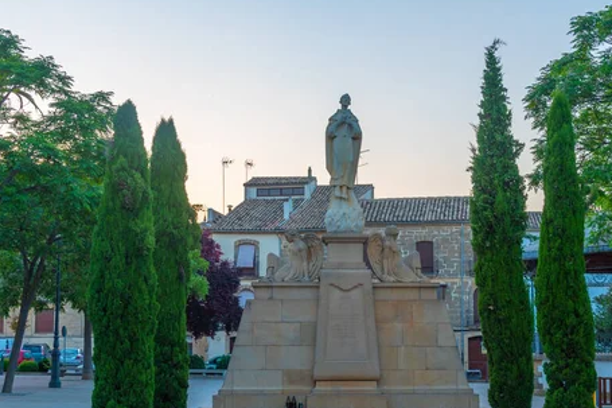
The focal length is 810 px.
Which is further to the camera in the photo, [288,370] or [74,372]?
[74,372]

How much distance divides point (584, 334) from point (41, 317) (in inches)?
1936

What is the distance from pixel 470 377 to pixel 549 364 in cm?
3054

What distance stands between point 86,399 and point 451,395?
52.7ft

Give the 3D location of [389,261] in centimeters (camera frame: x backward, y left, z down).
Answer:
(-1436, -149, 103)

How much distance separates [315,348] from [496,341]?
14.3ft

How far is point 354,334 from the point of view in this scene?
44.5ft

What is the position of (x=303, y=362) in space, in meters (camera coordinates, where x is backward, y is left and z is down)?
(-13.72, 0.05, 2.71)

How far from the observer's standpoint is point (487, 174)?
57.1ft

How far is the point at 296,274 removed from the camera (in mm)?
14431

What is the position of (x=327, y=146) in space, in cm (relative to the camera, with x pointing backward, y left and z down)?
(-1522, -41, -109)

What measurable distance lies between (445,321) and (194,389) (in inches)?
714

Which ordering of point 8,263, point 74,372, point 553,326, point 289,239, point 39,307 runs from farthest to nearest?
point 74,372 > point 39,307 > point 8,263 > point 289,239 > point 553,326

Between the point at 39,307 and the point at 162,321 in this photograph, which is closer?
the point at 162,321

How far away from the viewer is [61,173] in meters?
22.9

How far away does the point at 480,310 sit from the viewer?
16236 mm

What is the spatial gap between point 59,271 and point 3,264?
11.8ft

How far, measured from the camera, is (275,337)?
13.9 metres

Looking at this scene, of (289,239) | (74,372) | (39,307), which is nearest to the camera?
(289,239)

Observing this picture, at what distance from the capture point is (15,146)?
77.0ft

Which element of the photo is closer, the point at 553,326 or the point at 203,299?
the point at 553,326

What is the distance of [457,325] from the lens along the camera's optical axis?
150 feet

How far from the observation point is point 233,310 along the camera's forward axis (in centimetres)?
4675
